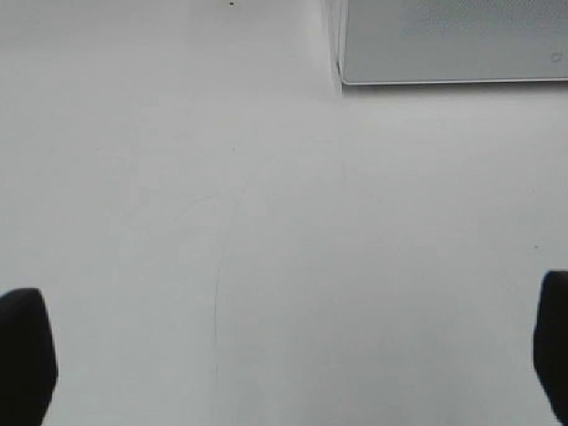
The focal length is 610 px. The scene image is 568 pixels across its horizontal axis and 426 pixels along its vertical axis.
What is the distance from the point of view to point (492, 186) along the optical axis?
46.2 cm

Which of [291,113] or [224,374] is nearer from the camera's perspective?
[224,374]

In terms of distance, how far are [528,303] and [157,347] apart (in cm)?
23.9

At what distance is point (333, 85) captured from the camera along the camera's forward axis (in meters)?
0.542

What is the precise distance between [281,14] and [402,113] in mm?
183

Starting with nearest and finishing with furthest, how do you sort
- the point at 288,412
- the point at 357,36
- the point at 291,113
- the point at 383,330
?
1. the point at 288,412
2. the point at 383,330
3. the point at 357,36
4. the point at 291,113

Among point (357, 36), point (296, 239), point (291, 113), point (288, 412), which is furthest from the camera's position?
point (291, 113)

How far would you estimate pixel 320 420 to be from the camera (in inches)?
14.04

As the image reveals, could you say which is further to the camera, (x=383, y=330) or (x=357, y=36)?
(x=357, y=36)

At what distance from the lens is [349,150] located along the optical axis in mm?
491

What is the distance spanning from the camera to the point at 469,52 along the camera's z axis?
0.495m

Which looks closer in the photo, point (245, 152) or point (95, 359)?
point (95, 359)

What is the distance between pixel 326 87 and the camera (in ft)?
1.771

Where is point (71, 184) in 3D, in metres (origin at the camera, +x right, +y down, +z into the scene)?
(-0.163, -0.022, 0.475)

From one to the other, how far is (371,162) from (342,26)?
111 millimetres

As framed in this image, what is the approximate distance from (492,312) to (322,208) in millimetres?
138

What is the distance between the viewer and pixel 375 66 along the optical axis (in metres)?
0.502

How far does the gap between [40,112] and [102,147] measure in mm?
74

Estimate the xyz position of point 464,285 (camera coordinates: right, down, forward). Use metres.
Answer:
(0.120, 0.048, 0.410)

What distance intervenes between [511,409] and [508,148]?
21.4cm

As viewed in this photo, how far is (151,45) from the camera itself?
58.5 centimetres

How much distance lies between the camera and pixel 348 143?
0.496 metres

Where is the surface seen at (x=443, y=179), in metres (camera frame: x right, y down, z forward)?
(0.122, -0.026, 0.468)
